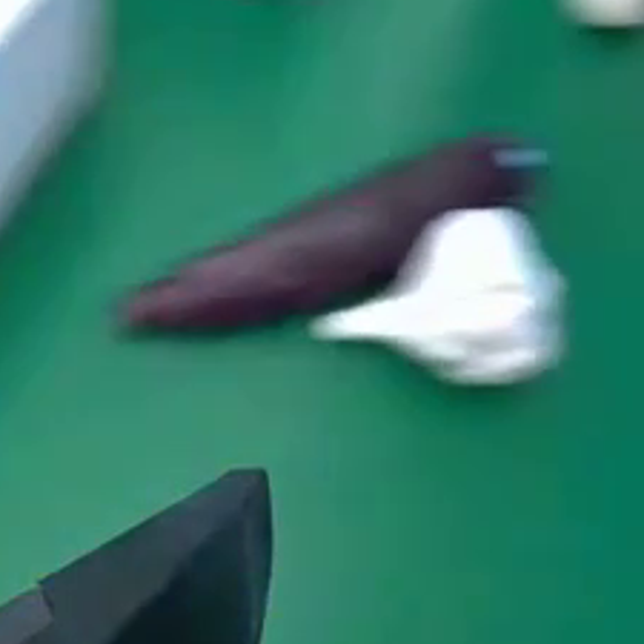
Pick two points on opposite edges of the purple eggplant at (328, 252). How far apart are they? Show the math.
Actual size ≈ 15.3 cm
Opposite edges: (165, 331), (537, 152)
Size in pixels = √((537 − 165)² + (331 − 152)²) = 413 px
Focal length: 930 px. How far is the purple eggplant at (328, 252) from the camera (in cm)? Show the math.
Distance from the camera = focal length × actual size / size in pixels = 930 × 15.3 / 413 = 34.5 cm
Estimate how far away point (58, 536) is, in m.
0.29
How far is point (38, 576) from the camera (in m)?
0.29
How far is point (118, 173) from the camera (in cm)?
35.5
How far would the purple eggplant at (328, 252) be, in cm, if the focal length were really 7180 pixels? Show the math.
Distance from the camera = focal length × actual size / size in pixels = 7180 × 15.3 / 413 = 266.0 cm
